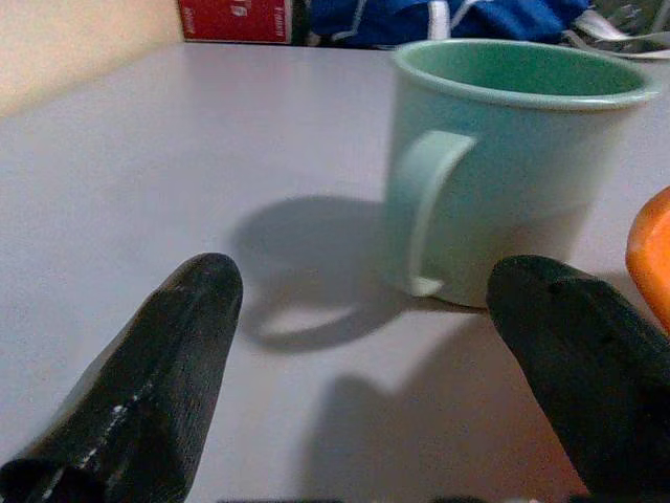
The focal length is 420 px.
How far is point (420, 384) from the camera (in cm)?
13.3
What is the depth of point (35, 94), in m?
0.355
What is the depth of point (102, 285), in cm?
16.7
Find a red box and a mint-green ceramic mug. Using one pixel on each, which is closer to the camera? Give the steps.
Red box: pixel (257, 21), depth ≈ 58.0 cm
Mint-green ceramic mug: pixel (508, 128), depth ≈ 12.0 cm
Compare the depths: 12.0 < 58.0
Closer to the camera: mint-green ceramic mug
